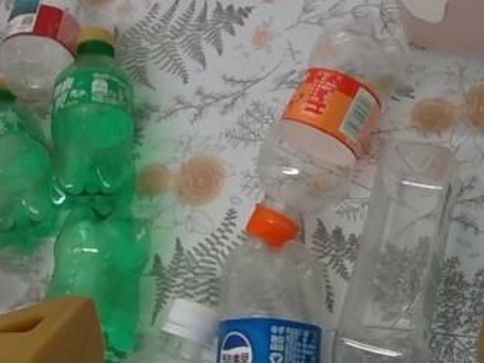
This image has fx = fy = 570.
Input: Based on this wrist cam shot, is the orange label at (333, 102) left of where the TCP is now? Answer in JSON.
Output: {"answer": false}
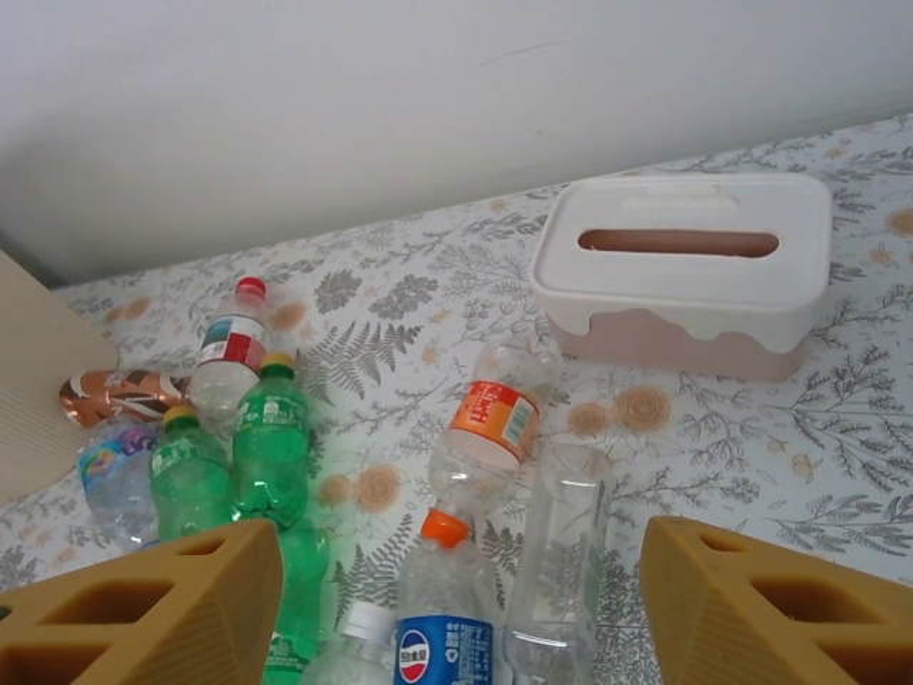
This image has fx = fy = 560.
Input: Based on this wrist cam shot, is the orange label at (495, 413) left of where the TCP is now? Answer in JSON.
Output: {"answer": false}
